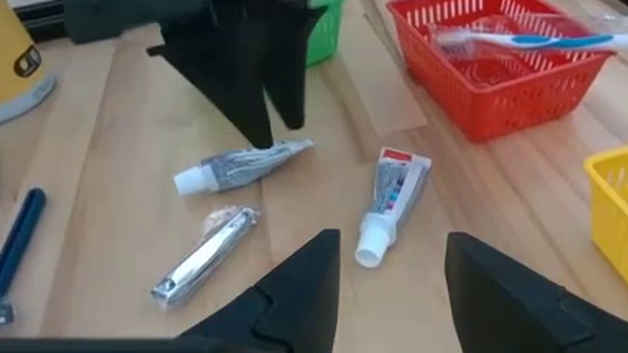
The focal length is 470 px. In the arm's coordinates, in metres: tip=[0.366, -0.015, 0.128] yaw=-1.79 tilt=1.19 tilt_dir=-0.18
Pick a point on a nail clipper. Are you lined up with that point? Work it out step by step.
Nail clipper: at (206, 256)
Spot straight below the gripper: below the image
Error right in the image: about -0.117 m
Error up in the image: about 0.101 m
Image right, in the arm's axes = (cos(yaw), sin(yaw)) = (cos(-1.79), sin(-1.79)) = (-0.217, -0.976)
Image up, in the arm's axes = (-sin(yaw), cos(yaw)) = (0.976, -0.217)
Move = error right * image right + error up * image up = -0.117 * (-0.217, -0.976) + 0.101 * (0.976, -0.217) = (0.124, 0.092) m
Goal = tip + move = (0.366, -0.015) + (0.124, 0.092) = (0.490, 0.077) m
Distance to move = sqrt(0.124^2 + 0.092^2) = 0.154 m
Lined up (within 0.02 m)? 0.154 >= 0.02, so no
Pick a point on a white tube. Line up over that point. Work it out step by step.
White tube: at (391, 200)
Spot straight below the gripper: below the image
Error right in the image: about -0.004 m
Error up in the image: about 0.128 m
Image right, in the arm's axes = (cos(yaw), sin(yaw)) = (cos(-1.79), sin(-1.79)) = (-0.217, -0.976)
Image up, in the arm's axes = (-sin(yaw), cos(yaw)) = (0.976, -0.217)
Move = error right * image right + error up * image up = -0.004 * (-0.217, -0.976) + 0.128 * (0.976, -0.217) = (0.126, -0.024) m
Goal = tip + move = (0.366, -0.015) + (0.126, -0.024) = (0.492, -0.039) m
Distance to move = sqrt(0.126^2 + (-0.024)^2) = 0.128 m
Already lined up (within 0.02 m)? 0.128 >= 0.02, so no
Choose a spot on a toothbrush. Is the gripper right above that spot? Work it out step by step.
Toothbrush: at (534, 40)
Spot straight below the gripper: below the image
Error right in the image: about 0.110 m
Error up in the image: about 0.247 m
Image right, in the arm's axes = (cos(yaw), sin(yaw)) = (cos(-1.79), sin(-1.79)) = (-0.217, -0.976)
Image up, in the arm's axes = (-sin(yaw), cos(yaw)) = (0.976, -0.217)
Move = error right * image right + error up * image up = 0.110 * (-0.217, -0.976) + 0.247 * (0.976, -0.217) = (0.217, -0.161) m
Goal = tip + move = (0.366, -0.015) + (0.217, -0.161) = (0.583, -0.176) m
Distance to move = sqrt(0.217^2 + (-0.161)^2) = 0.270 m
Lined up (within 0.02 m)? 0.270 >= 0.02, so no
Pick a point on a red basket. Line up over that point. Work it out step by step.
Red basket: at (505, 57)
Spot straight below the gripper: below the image
Error right in the image: about 0.094 m
Error up in the image: about 0.260 m
Image right, in the arm's axes = (cos(yaw), sin(yaw)) = (cos(-1.79), sin(-1.79)) = (-0.217, -0.976)
Image up, in the arm's axes = (-sin(yaw), cos(yaw)) = (0.976, -0.217)
Move = error right * image right + error up * image up = 0.094 * (-0.217, -0.976) + 0.260 * (0.976, -0.217) = (0.233, -0.148) m
Goal = tip + move = (0.366, -0.015) + (0.233, -0.148) = (0.599, -0.163) m
Distance to move = sqrt(0.233^2 + (-0.148)^2) = 0.276 m
Already lined up (within 0.02 m)? 0.276 >= 0.02, so no
